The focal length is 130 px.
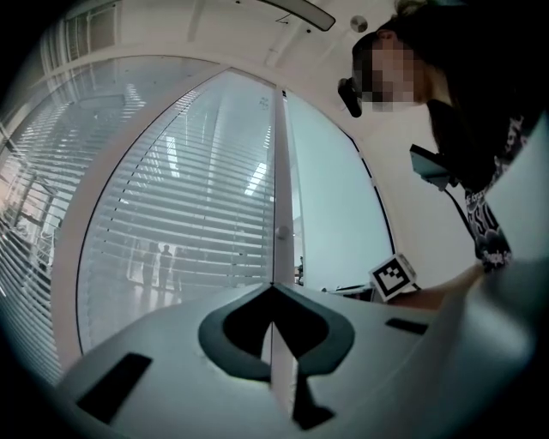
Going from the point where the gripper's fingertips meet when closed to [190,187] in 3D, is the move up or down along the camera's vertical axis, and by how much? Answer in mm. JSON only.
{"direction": "up", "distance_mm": 124}

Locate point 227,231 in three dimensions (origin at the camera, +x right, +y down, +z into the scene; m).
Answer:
(-0.097, 0.025, 0.263)

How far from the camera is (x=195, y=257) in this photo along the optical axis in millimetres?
217

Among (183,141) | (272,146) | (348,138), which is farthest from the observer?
(348,138)

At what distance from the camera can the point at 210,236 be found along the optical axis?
0.243 metres

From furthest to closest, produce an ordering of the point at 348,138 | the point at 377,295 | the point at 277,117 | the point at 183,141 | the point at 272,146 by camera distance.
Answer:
the point at 348,138 > the point at 277,117 > the point at 272,146 > the point at 183,141 > the point at 377,295

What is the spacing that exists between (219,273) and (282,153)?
0.403 meters

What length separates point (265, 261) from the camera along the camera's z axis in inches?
10.86

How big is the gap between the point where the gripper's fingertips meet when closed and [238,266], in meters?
0.166

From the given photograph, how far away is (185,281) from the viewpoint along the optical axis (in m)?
0.196

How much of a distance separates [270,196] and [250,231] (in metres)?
0.111

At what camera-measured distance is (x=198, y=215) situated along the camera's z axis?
244 millimetres

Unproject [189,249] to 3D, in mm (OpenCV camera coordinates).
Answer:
(-160, 57, 217)

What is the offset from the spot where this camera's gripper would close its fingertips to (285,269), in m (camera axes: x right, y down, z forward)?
(0.017, 0.059, 0.167)

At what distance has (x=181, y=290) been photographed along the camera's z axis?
188 mm

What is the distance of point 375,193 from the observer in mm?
873

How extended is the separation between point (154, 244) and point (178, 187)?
0.129 metres

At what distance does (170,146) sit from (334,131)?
3.819 ft

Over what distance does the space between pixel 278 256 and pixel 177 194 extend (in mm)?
256

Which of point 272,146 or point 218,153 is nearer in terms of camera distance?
point 218,153

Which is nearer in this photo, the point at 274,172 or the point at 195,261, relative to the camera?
the point at 195,261

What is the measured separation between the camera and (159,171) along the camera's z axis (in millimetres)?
227

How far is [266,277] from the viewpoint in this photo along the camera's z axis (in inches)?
10.35

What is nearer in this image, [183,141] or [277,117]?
[183,141]

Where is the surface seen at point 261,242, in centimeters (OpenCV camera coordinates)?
(-2.8, 5.2, 28.7)

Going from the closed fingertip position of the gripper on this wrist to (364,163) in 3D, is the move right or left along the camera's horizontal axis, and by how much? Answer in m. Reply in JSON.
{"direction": "right", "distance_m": 0.836}

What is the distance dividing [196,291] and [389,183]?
1555 millimetres
